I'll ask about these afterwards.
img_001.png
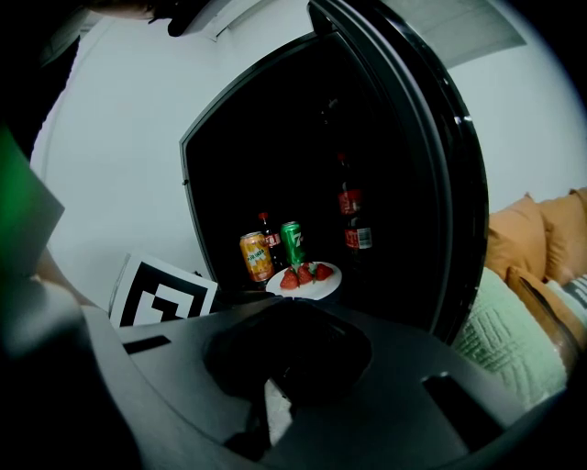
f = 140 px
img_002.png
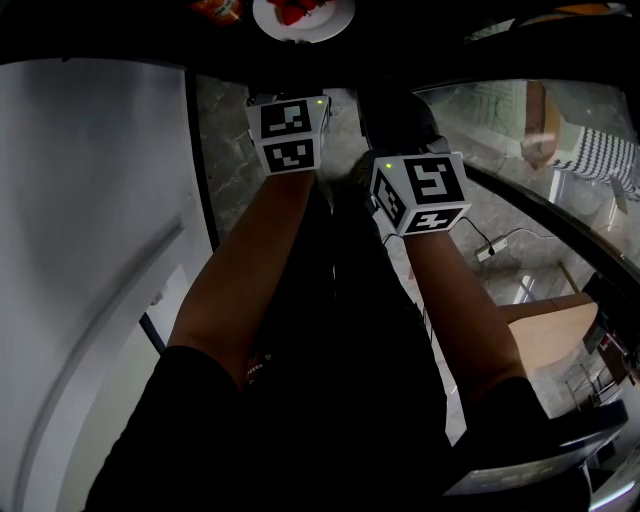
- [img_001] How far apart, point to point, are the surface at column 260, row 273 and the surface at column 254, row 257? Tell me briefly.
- The surface at column 260, row 273 and the surface at column 254, row 257 are 4.0 centimeters apart.
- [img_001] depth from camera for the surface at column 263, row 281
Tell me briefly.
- The depth of the surface at column 263, row 281 is 31.0 centimeters.
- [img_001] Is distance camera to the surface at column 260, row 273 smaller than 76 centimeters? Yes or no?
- yes
